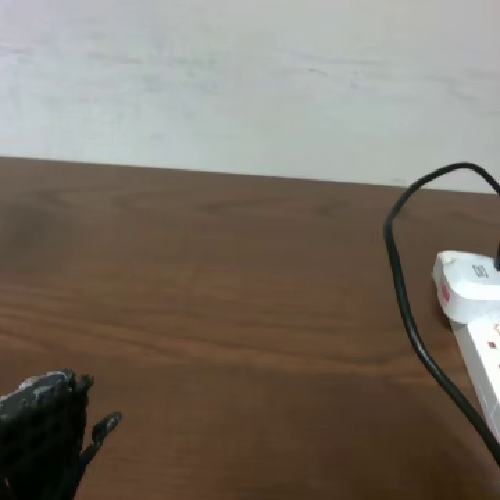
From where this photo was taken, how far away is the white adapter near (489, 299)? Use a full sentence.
The distance from the camera to the white adapter near (489, 299) is 32.9 cm.
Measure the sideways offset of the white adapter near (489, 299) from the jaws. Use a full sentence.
The TCP must translate sideways to align with the white adapter near (489, 299), by 13.6 cm right.
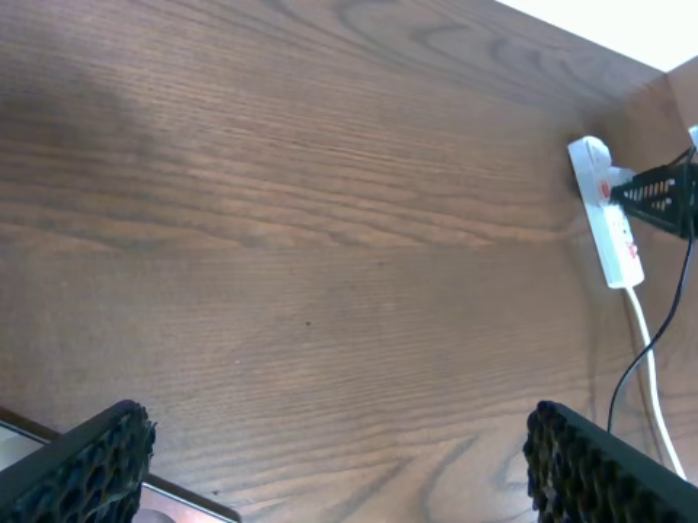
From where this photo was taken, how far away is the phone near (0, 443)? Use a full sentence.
The distance from the camera to the phone near (0, 443) is 24.3 cm.
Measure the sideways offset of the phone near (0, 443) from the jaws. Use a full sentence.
The TCP must translate sideways to align with the phone near (0, 443), by 17.7 cm left.
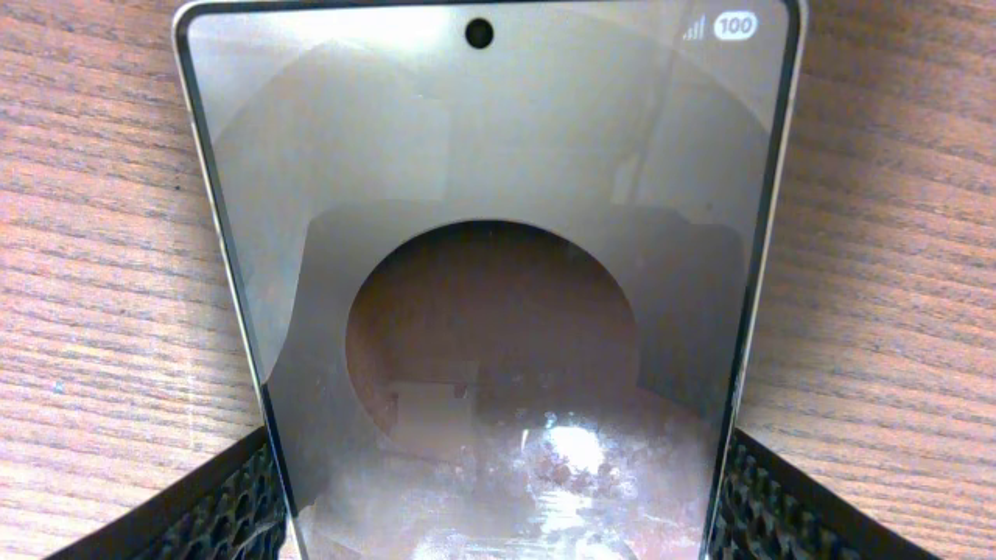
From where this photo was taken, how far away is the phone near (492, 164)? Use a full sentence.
The distance from the camera to the phone near (492, 164) is 7.1 cm.
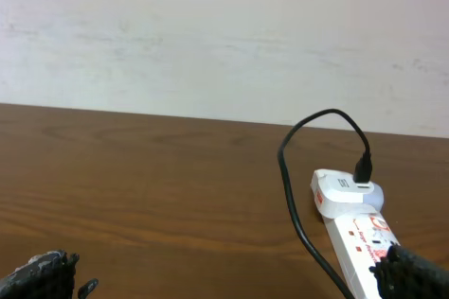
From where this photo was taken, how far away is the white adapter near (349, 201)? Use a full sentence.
The distance from the camera to the white adapter near (349, 201) is 32.8 cm.
